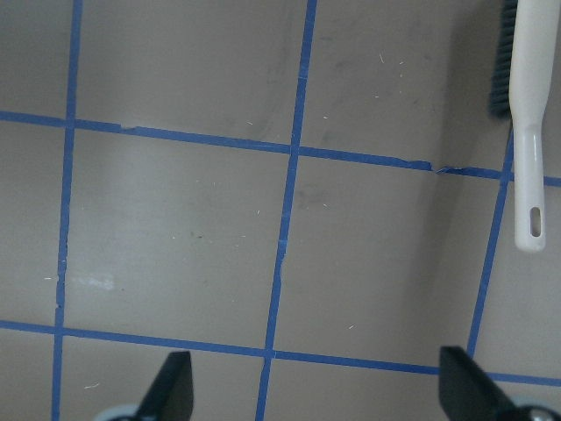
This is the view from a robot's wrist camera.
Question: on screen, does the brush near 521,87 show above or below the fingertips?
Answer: Above.

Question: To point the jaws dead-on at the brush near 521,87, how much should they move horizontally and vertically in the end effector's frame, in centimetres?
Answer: Right: 21.2 cm, up: 15.2 cm.

